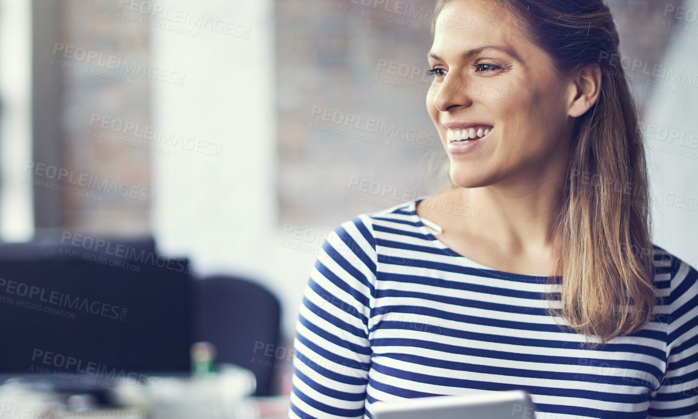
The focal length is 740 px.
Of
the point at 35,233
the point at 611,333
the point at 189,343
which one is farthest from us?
the point at 35,233

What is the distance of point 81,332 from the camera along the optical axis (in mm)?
2076

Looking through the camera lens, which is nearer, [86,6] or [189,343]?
[189,343]

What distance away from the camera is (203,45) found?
12.6 feet

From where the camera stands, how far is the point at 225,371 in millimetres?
2533

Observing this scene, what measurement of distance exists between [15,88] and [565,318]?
3.45 meters

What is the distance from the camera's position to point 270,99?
3.83 metres

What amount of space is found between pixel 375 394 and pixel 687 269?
1.81ft

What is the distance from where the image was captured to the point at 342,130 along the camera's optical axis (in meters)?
3.82

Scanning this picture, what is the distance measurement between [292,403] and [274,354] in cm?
180

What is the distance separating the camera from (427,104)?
1.17 m

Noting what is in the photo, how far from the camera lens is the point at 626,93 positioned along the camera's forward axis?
1.24m

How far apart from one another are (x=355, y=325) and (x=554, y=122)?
44 centimetres

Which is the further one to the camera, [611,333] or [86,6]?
[86,6]

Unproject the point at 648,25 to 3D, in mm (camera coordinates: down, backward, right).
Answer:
(-920, -3695, 1500)

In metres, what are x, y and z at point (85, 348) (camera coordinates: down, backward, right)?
(0.39, -2.08, -0.73)

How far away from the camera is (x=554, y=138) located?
45.9 inches

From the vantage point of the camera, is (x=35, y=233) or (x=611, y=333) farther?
(x=35, y=233)

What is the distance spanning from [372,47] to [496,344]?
289 cm

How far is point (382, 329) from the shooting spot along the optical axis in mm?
1076

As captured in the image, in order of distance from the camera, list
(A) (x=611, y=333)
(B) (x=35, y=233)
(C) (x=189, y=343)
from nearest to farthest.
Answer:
(A) (x=611, y=333) < (C) (x=189, y=343) < (B) (x=35, y=233)

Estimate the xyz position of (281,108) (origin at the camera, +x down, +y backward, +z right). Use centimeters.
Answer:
(-52, -383, -34)

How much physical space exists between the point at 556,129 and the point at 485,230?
0.19 meters
